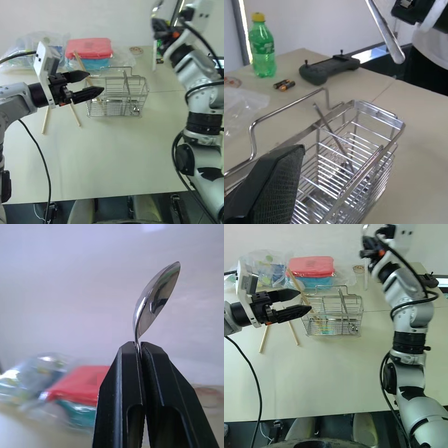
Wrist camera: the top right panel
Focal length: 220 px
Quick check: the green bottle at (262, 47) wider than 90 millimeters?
no
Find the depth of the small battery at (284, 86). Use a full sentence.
The small battery at (284, 86) lies at roughly 58.0 centimeters from the camera.
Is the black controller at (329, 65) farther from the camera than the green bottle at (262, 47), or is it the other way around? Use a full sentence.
Of the black controller at (329, 65) and the green bottle at (262, 47), the more distant from the viewpoint is the black controller.
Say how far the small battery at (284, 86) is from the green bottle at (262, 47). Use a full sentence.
A straight line from the small battery at (284, 86) to the green bottle at (262, 47) would be 11.7 centimeters long.
